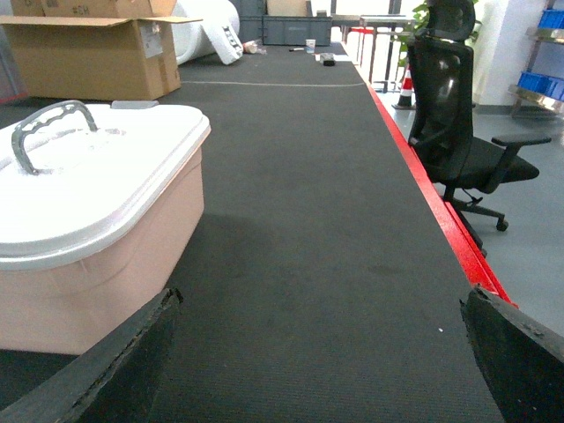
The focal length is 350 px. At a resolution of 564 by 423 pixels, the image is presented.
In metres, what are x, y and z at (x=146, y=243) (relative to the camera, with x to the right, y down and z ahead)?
(-0.134, 0.023, 0.338)

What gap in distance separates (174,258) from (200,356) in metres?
0.132

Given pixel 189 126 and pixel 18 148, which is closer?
pixel 18 148

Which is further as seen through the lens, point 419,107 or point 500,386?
point 419,107

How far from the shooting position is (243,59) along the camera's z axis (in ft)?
6.814

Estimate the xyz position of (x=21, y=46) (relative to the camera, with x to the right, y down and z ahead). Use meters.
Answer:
(-0.857, -0.562, 1.140)

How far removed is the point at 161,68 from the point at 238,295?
110.0 centimetres

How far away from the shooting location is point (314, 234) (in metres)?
0.519

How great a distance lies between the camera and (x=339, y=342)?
35.6cm

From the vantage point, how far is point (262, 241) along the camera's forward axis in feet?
1.645

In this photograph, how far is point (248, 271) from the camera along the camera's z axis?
0.445 m

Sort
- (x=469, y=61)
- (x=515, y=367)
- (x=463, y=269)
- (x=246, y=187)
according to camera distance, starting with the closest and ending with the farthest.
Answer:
(x=515, y=367), (x=463, y=269), (x=246, y=187), (x=469, y=61)

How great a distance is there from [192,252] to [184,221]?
48 mm

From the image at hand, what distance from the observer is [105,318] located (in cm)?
30.0

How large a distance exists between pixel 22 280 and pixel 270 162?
0.555 metres

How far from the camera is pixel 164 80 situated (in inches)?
49.73

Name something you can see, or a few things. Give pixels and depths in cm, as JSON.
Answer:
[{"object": "box", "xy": [88, 255], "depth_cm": 24.3}, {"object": "red strip", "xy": [444, 217], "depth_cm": 56.7}, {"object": "black office chair", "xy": [459, 131], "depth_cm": 152.2}]

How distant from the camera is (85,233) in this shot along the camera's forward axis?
0.244 meters
